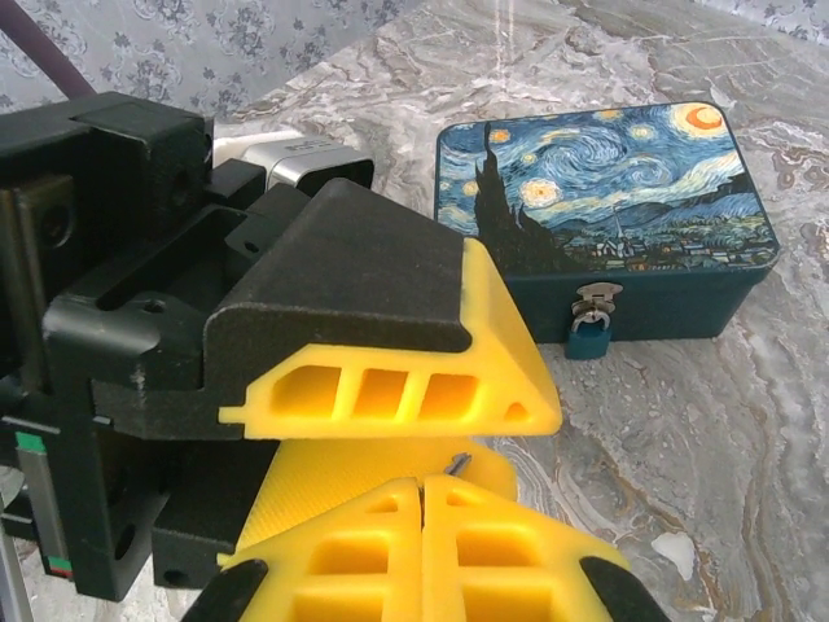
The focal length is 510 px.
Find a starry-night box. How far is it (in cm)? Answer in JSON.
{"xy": [596, 196], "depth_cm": 28.3}
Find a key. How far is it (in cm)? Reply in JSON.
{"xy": [456, 460], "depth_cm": 11.4}
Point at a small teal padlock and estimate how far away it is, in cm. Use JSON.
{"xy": [590, 338], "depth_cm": 29.2}
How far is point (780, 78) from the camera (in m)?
0.417
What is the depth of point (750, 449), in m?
0.270
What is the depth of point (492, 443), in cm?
29.3
